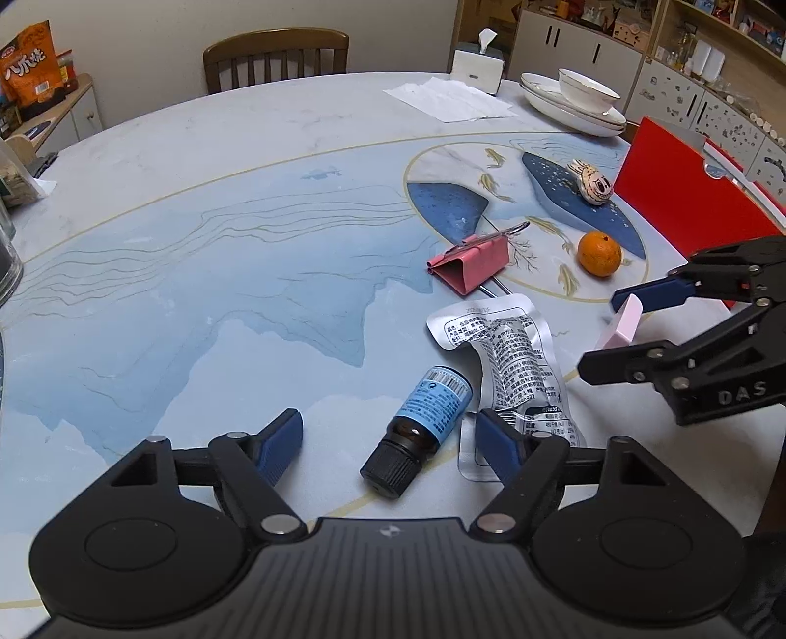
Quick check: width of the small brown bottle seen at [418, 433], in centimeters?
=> 2.3 centimeters
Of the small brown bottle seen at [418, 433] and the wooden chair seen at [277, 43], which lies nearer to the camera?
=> The small brown bottle
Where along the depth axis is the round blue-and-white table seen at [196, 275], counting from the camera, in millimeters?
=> 219 millimeters
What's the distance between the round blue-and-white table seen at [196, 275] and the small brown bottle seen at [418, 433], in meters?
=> 0.176 meters
